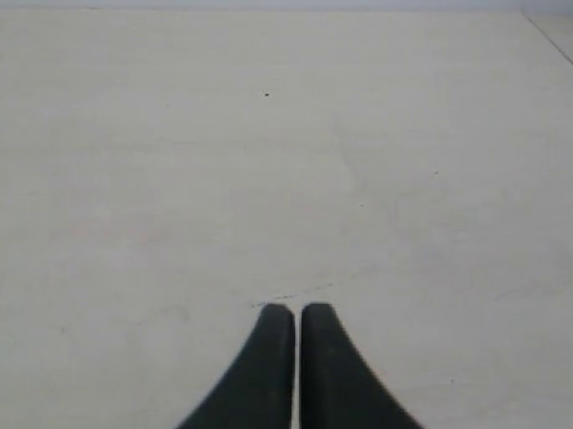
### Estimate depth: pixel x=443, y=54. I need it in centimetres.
Roughly 56.4 centimetres from the viewpoint.

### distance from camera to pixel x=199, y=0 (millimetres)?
Roughly 606 millimetres.

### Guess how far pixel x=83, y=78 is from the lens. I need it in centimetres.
About 50.0 centimetres.

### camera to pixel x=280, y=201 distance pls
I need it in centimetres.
39.1 centimetres from the camera.

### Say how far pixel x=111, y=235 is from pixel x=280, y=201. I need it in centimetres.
About 10.3 centimetres.

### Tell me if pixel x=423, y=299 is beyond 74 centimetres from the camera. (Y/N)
N

